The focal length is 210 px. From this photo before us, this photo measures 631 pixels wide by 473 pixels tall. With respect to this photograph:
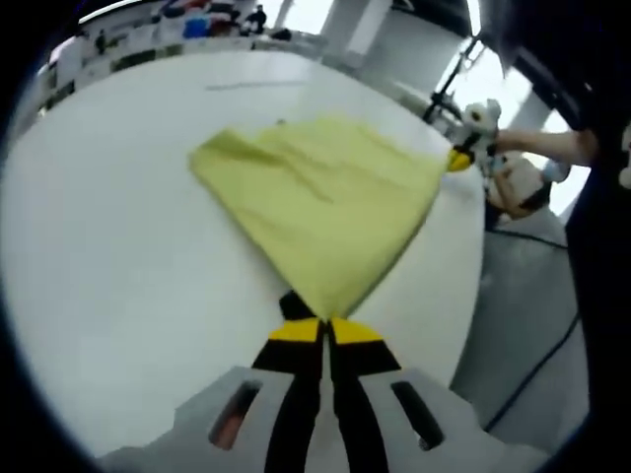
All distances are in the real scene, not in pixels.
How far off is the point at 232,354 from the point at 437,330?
176 millimetres

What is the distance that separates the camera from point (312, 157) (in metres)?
0.224

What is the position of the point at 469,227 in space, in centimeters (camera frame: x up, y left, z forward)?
(0.6, -25.9, 30.7)

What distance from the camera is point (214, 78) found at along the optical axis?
1.159 ft

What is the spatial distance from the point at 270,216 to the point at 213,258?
5.6 cm

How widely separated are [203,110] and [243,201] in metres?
0.219

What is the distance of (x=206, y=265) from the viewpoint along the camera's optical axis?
0.133m

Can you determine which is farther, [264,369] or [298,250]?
[298,250]

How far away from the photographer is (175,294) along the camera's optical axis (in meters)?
0.112

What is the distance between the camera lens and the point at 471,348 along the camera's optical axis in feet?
0.533

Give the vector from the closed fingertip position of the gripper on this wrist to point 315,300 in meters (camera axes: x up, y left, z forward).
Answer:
(0.006, 0.002, 0.005)

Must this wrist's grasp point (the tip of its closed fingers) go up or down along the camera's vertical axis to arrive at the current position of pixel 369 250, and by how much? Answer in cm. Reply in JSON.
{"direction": "up", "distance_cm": 3.3}

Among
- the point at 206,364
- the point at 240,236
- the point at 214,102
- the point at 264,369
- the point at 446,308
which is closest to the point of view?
the point at 264,369

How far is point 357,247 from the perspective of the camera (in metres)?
0.170

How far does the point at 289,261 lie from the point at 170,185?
0.139 metres

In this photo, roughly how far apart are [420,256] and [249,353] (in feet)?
0.627

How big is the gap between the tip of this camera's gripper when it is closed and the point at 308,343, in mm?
40

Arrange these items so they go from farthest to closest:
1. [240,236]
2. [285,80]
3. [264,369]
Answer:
[285,80]
[240,236]
[264,369]

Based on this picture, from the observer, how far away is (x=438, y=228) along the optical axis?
260 millimetres

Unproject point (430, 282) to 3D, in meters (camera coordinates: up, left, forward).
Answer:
(-0.055, -0.112, 0.196)

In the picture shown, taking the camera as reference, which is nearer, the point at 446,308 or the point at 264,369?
the point at 264,369

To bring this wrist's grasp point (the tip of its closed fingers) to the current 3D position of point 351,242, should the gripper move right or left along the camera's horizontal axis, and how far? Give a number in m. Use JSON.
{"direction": "right", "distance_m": 0.025}

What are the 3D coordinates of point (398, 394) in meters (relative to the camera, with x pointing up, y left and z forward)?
(-0.056, -0.025, 0.051)

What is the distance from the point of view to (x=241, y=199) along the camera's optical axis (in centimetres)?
16.9

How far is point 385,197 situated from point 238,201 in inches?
6.23

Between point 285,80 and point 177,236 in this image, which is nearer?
point 177,236

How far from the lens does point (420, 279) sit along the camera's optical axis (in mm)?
193
